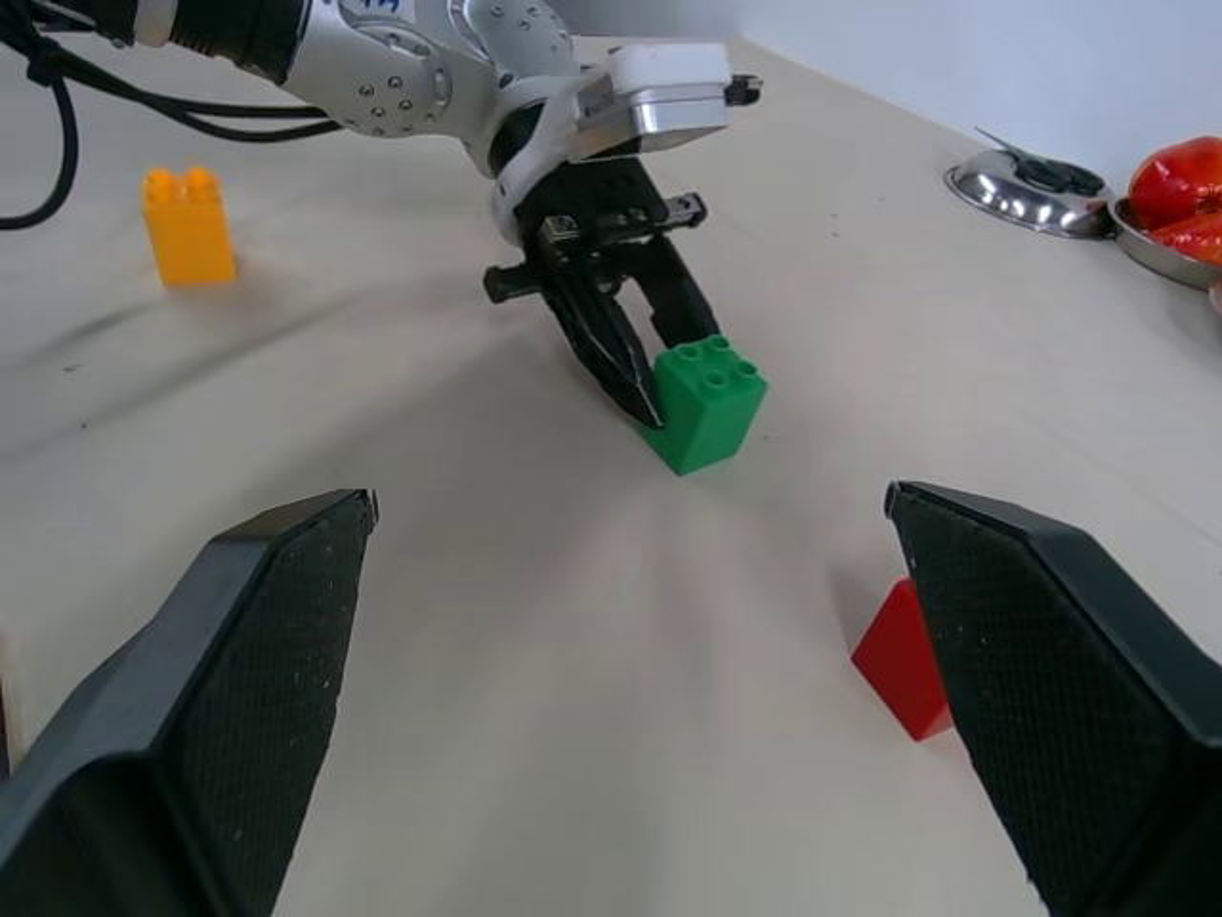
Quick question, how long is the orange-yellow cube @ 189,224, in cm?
4.6 cm
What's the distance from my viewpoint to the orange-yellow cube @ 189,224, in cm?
31.2 cm
